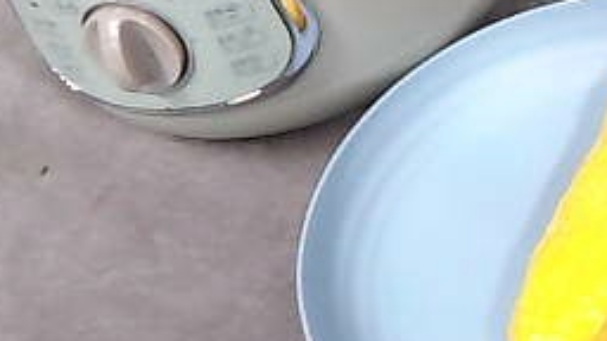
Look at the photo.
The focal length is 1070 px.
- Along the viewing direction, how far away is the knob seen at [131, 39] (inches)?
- approx. 15.0 in
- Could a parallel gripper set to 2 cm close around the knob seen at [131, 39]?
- no
